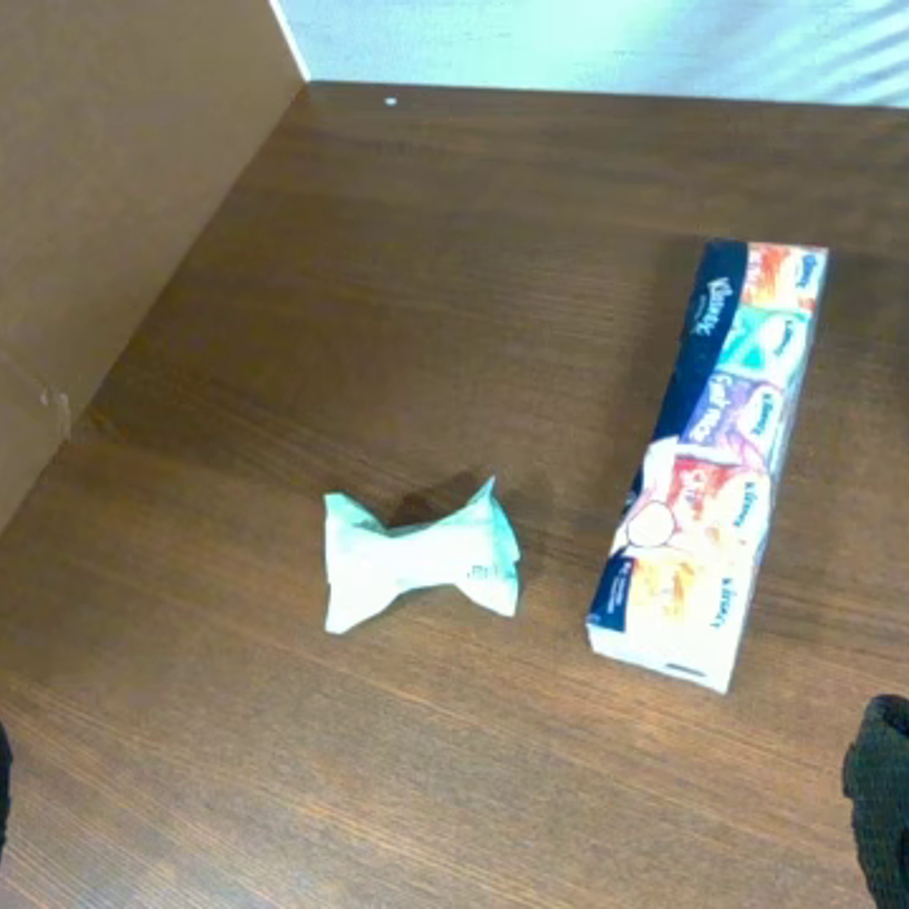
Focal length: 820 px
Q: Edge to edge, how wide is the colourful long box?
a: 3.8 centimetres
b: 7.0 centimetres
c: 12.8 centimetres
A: b
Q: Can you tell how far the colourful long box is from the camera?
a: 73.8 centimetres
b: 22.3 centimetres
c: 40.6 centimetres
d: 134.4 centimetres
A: c
